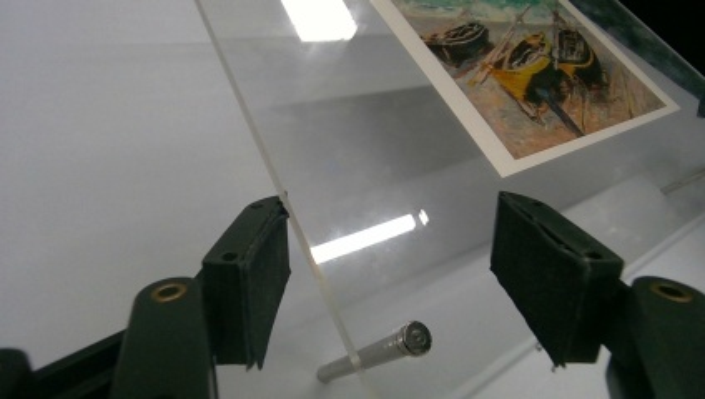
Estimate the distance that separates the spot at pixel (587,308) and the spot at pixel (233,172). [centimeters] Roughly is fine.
Around 16 centimeters.
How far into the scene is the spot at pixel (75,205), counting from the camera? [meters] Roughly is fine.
Around 0.15 meters.
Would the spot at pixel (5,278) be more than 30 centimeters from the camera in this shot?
Nope.
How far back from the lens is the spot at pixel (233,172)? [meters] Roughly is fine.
Around 0.18 meters.
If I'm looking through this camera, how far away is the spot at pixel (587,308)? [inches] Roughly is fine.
Around 3 inches.
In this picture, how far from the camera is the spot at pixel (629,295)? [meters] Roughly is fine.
Around 0.06 meters.
